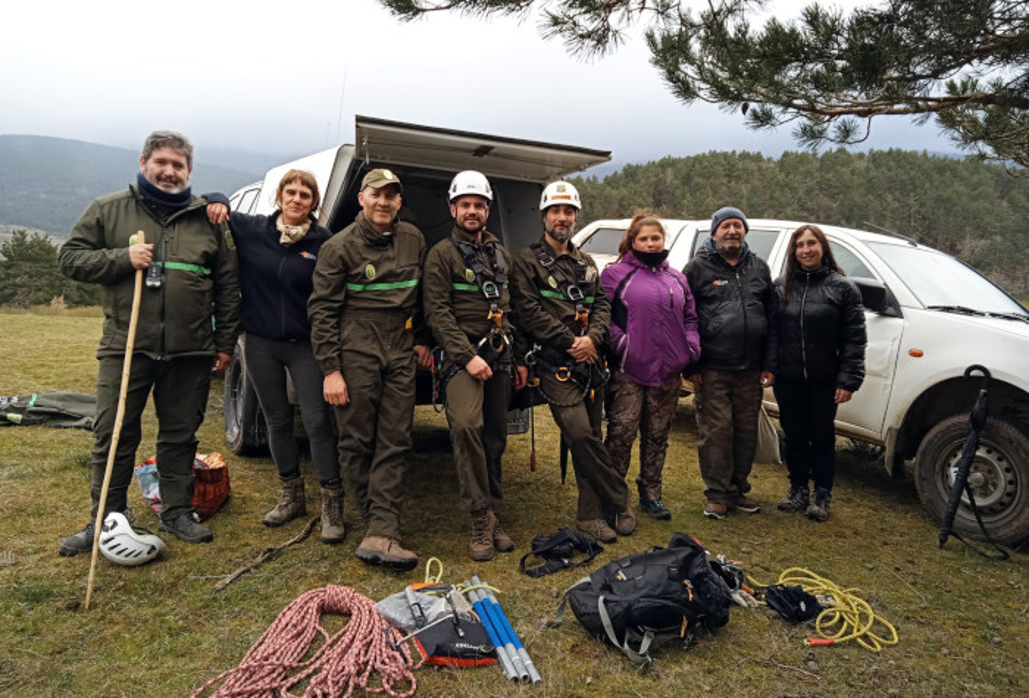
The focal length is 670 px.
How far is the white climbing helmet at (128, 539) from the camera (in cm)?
356.9
